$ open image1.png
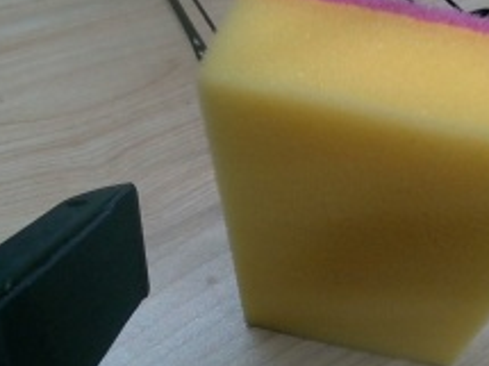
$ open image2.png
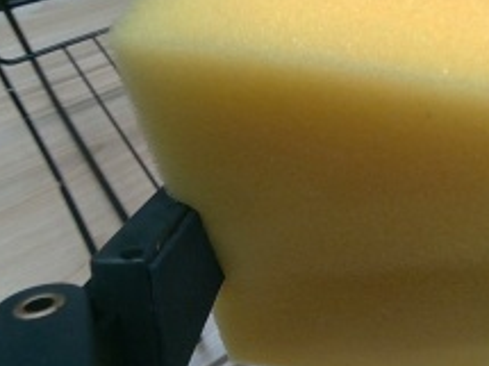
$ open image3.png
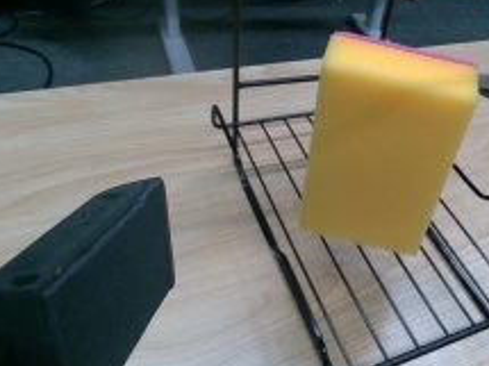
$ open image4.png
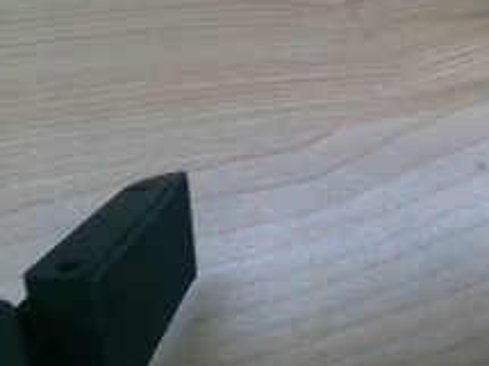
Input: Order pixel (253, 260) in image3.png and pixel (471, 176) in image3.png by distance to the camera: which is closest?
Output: Pixel (253, 260) in image3.png
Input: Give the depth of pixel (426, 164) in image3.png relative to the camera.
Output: About 220 millimeters
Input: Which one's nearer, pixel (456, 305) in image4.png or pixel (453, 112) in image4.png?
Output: Pixel (456, 305) in image4.png
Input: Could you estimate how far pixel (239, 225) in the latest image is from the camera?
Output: About 121 millimeters
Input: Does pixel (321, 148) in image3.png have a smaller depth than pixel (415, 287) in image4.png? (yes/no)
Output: No
